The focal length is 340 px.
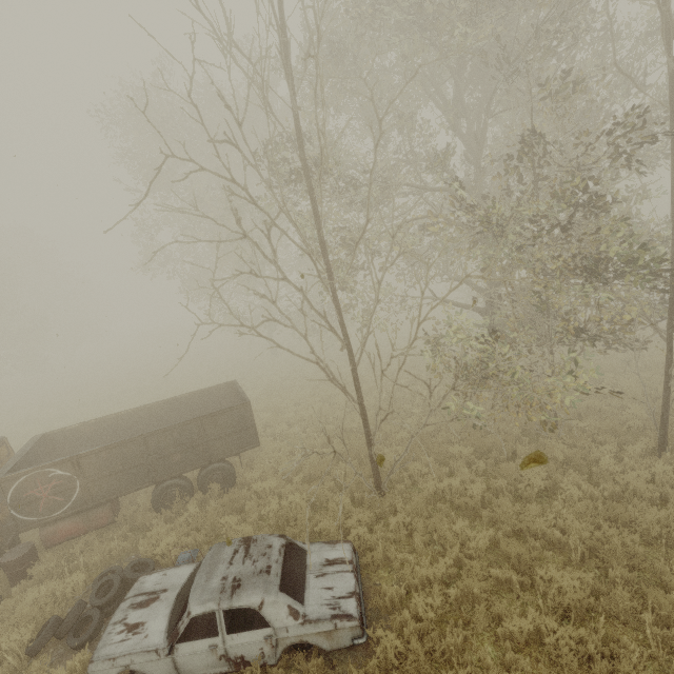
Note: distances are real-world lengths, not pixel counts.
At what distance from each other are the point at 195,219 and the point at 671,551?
1958cm

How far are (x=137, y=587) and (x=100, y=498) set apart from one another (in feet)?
10.8

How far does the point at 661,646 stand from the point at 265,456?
30.8 ft

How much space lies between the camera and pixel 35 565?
7.56m

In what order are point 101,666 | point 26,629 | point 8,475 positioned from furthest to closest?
1. point 8,475
2. point 26,629
3. point 101,666

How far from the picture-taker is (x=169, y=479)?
9273 millimetres

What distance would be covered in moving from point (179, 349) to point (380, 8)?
110ft

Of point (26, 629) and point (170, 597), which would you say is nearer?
point (170, 597)

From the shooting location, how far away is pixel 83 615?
649cm

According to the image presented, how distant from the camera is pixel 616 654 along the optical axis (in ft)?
15.3

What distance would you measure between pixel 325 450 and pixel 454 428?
4.15m

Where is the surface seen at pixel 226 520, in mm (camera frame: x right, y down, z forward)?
(-2686, 4486, 8227)

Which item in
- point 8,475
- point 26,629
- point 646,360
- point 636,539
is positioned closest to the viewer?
point 636,539

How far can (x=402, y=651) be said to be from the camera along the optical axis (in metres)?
4.71

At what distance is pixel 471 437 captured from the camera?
10219 millimetres

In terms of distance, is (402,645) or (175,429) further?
(175,429)

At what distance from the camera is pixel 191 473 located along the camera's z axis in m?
11.0

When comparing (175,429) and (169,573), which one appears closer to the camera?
(169,573)

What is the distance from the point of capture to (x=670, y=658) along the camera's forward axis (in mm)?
4633

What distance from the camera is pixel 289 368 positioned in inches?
850

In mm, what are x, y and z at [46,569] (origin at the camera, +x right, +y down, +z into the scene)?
(-6629, 5305, 7699)

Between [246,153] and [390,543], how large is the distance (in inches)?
831

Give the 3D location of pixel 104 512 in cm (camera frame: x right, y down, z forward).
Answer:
(-598, 451, 867)
